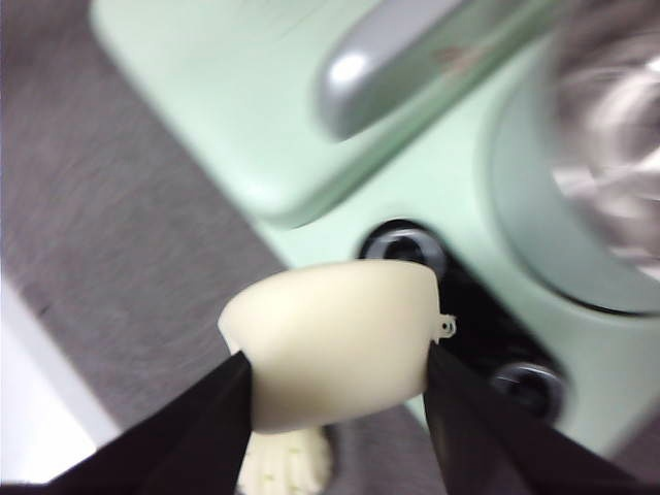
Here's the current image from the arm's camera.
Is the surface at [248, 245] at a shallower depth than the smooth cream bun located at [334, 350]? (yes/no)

No

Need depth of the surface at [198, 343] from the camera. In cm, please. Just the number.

29.3

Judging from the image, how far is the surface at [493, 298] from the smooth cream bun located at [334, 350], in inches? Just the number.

5.8

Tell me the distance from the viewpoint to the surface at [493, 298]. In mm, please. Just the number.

232

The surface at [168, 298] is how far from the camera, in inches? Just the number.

11.7

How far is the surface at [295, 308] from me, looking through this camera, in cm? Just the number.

10.8

